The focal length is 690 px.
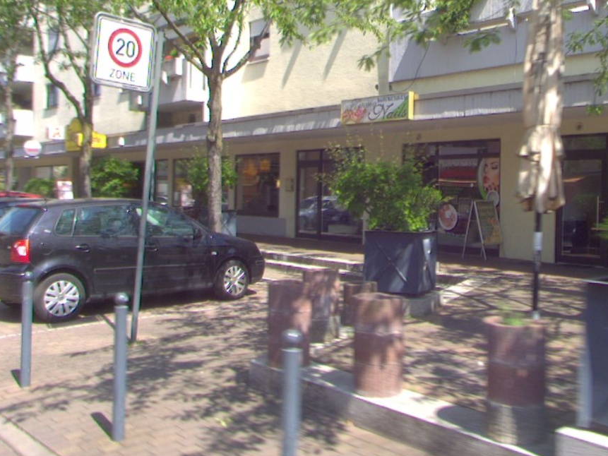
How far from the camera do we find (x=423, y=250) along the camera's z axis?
7.58 metres

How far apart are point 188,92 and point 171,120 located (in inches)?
175

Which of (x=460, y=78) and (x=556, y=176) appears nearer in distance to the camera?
(x=556, y=176)

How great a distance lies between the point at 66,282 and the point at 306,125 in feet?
26.2

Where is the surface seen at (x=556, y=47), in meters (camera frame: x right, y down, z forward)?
(2.20, -1.52, 5.80)

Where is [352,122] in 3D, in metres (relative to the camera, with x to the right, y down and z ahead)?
(1.02, -2.13, 14.38)

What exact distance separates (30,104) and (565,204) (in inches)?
1681

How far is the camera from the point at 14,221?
367 inches

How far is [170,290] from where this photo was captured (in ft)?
32.5

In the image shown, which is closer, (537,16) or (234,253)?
(537,16)

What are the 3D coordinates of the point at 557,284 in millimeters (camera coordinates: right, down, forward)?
(3760, 821, 9994)

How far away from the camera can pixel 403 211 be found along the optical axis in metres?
7.95

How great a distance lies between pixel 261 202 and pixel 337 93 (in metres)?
8.57

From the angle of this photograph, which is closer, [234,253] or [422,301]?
[422,301]

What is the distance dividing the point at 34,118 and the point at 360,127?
1090 inches

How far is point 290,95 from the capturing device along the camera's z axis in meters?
19.9

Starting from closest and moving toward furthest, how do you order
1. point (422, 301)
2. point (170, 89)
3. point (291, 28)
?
point (422, 301) → point (291, 28) → point (170, 89)

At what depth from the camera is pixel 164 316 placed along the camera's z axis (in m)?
9.14

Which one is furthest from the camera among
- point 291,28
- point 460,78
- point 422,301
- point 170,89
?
point 170,89

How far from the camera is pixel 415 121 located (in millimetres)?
13123

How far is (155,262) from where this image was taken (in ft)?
31.6

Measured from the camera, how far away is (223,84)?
39.6 ft

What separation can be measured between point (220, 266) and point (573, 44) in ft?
19.0
